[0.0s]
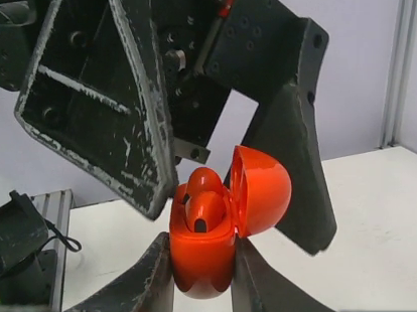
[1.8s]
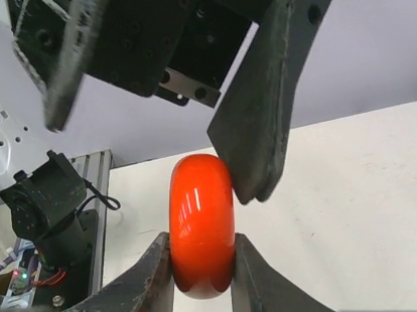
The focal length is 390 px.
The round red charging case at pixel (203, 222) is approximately 0.019 m in width.
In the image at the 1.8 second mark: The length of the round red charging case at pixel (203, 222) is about 0.045 m.
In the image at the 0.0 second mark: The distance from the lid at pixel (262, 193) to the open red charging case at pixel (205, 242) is 0.022 m.
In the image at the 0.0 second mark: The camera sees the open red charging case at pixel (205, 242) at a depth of 0.112 m.
